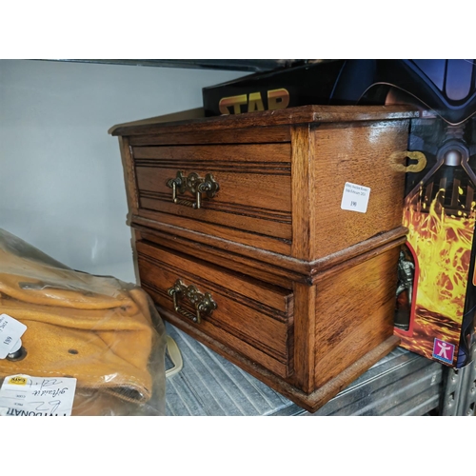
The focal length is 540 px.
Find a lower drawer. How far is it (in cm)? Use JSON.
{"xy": [222, 305], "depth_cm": 62.9}
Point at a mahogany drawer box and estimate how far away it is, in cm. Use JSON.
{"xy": [273, 237], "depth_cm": 55.3}
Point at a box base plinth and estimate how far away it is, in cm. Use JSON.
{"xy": [282, 384], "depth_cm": 57.7}
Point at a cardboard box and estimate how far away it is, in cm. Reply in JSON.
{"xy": [273, 89], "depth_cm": 73.0}
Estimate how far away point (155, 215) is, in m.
0.727
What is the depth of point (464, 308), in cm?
60.5
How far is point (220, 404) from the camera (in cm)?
57.6
